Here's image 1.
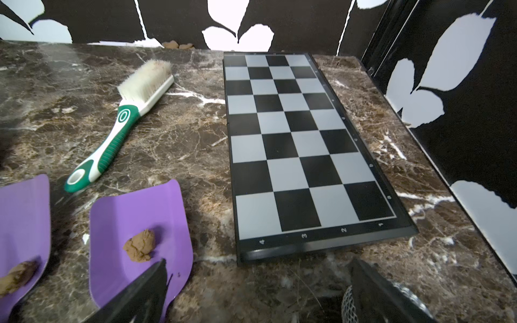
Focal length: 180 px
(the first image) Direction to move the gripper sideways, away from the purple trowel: right.
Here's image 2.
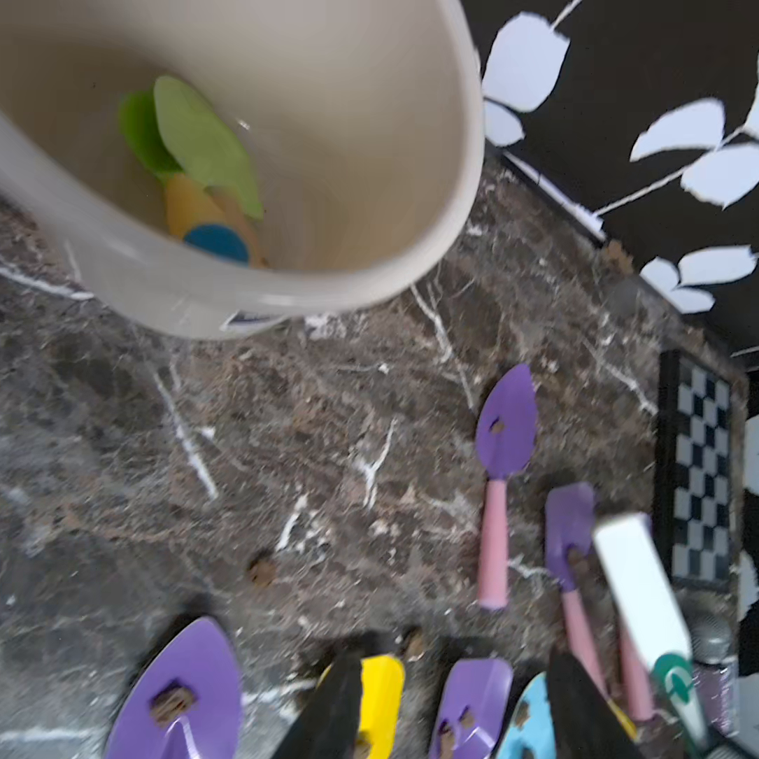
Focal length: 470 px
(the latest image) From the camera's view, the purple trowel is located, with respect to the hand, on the right.
